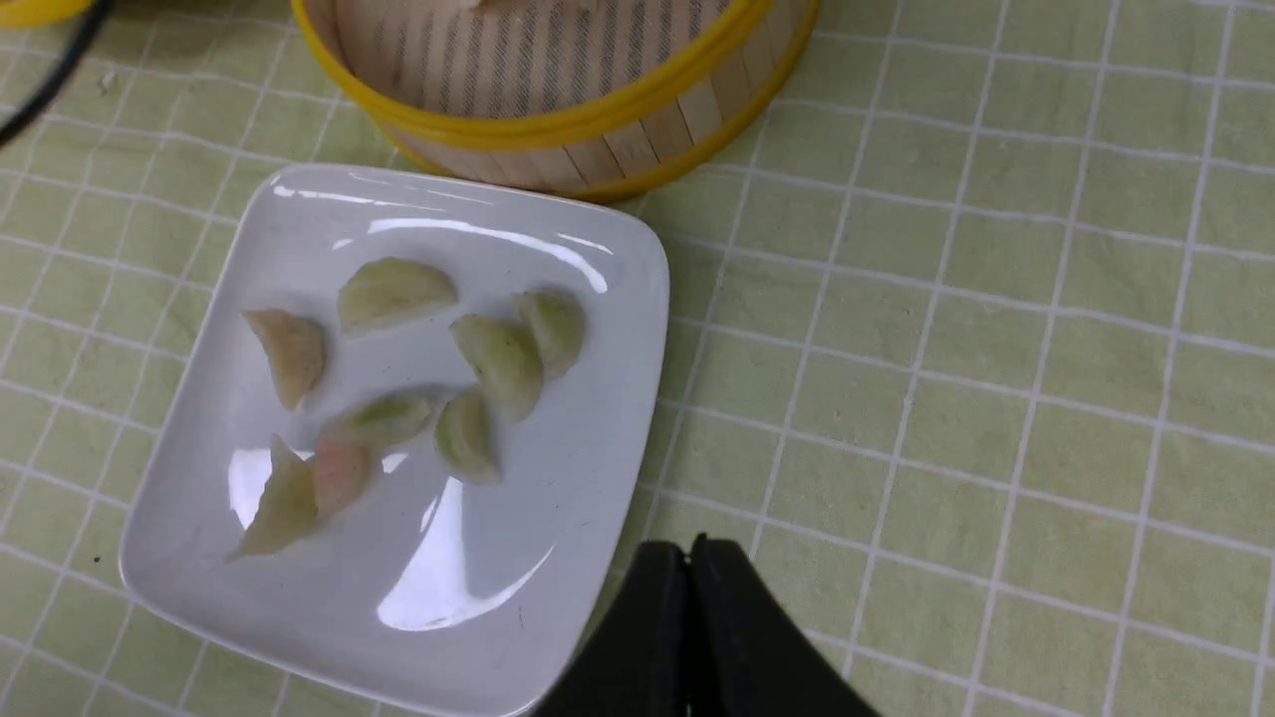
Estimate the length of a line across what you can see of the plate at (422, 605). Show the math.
Physical span ≈ 23.9 cm
Edges: (322, 681), (487, 187)
Apparent span = √((487 - 322)² + (681 - 187)²) = 521 px
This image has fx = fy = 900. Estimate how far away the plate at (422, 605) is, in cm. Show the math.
Depth = focal length · physical span / apparent span = 900 · 23.9 / 521 = 41.3 cm
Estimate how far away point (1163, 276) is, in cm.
38.1
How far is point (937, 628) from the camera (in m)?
0.363
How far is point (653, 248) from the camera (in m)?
0.407
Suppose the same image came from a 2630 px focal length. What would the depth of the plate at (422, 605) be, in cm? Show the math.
Depth = focal length · physical span / apparent span = 2630 · 23.9 / 521 = 120.6 cm
